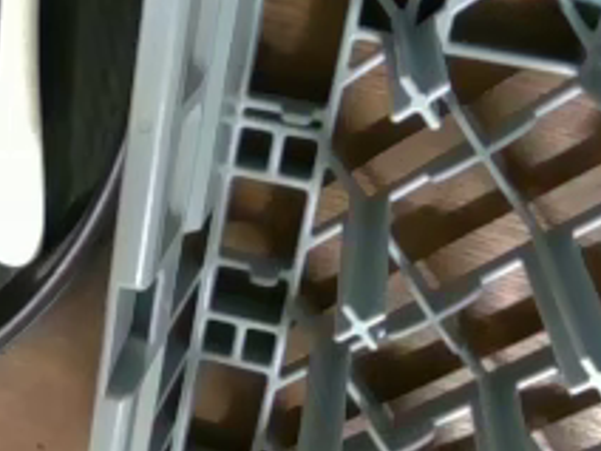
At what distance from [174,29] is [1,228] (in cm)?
14.9

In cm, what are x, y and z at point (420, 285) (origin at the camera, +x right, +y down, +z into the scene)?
(3.5, 1.8, 29.3)

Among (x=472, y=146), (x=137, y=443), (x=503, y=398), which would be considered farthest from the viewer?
(x=503, y=398)

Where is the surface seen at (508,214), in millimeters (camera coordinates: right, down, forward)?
(62, -3, 300)

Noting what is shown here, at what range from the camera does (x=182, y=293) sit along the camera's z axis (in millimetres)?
270

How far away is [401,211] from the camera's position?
302 mm

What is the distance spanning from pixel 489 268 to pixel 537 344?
39mm

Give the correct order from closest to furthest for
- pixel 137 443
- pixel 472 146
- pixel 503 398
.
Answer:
pixel 137 443
pixel 472 146
pixel 503 398

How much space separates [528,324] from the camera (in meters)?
0.315

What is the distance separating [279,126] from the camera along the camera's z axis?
28.0cm

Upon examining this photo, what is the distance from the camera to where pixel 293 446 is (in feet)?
1.099

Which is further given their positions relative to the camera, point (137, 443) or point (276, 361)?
point (276, 361)

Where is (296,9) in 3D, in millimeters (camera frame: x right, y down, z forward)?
(-2, -64, 279)

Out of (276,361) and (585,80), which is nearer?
(585,80)

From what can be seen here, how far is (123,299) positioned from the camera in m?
0.217

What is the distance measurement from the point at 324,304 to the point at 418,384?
4.3 centimetres

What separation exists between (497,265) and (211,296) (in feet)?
0.292

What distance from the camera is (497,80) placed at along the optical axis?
27.9cm

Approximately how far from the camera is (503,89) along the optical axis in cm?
28.1

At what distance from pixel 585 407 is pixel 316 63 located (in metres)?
0.145

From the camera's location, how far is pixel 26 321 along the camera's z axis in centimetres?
30.9

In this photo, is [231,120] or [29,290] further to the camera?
[29,290]

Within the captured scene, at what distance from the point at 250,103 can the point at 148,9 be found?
94 millimetres
